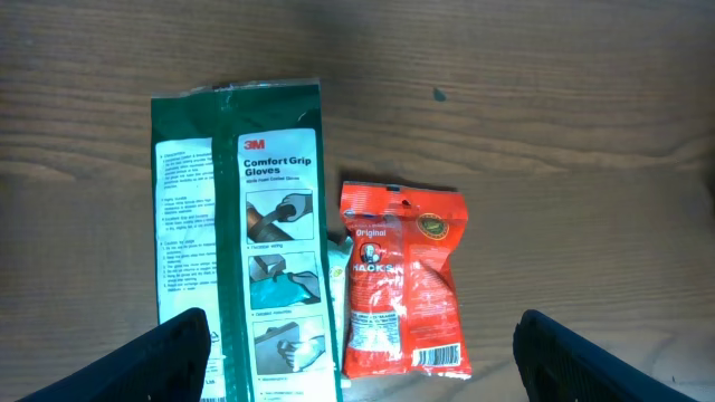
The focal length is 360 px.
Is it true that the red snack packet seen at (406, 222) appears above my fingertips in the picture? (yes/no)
Yes.

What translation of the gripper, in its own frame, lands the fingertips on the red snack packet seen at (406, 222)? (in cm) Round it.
4 right, 8 down and 19 forward

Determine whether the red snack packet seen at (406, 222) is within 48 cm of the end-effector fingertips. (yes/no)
Yes.

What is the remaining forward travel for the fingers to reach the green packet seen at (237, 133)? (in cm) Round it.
21

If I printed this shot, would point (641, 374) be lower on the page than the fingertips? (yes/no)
Yes.

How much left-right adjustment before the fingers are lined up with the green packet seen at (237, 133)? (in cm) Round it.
10 left

